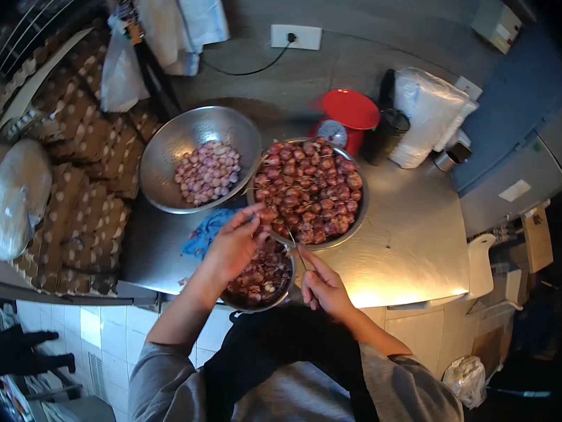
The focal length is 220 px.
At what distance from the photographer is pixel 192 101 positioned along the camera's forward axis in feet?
2.009

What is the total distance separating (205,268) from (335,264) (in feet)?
1.227

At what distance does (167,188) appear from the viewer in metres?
0.555

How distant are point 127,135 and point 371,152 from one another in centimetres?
75.4

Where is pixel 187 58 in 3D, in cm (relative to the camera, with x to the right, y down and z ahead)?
(-24.1, -40.7, 42.5)

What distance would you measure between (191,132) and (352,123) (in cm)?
47.2

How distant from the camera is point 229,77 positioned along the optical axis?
537 mm

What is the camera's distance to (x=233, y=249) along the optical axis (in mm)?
321

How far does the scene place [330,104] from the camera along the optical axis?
534 millimetres

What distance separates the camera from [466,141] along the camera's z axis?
511mm

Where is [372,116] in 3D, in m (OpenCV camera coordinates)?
(0.265, -0.271, 0.534)

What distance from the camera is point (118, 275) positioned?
0.480 metres

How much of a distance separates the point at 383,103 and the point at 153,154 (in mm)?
725

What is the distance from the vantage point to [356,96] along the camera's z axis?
0.525m

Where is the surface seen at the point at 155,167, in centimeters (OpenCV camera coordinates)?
(-35.6, -12.7, 53.1)

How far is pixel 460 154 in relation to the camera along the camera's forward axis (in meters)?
0.562

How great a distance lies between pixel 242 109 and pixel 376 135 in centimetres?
44.1
